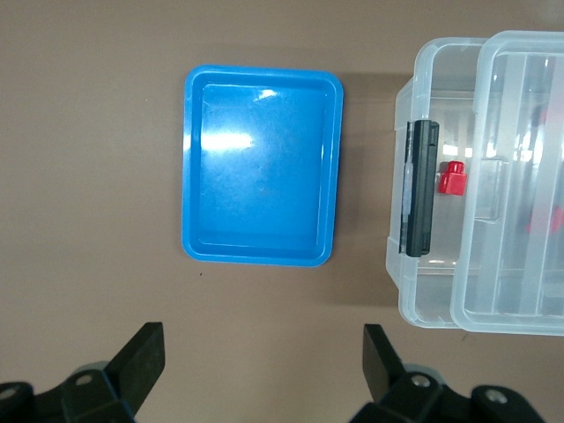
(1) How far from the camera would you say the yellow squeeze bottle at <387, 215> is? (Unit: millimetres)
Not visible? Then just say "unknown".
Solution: unknown
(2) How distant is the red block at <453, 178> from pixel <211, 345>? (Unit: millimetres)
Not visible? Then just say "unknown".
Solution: 534 mm.
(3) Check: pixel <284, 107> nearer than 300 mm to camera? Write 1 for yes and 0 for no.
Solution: 0
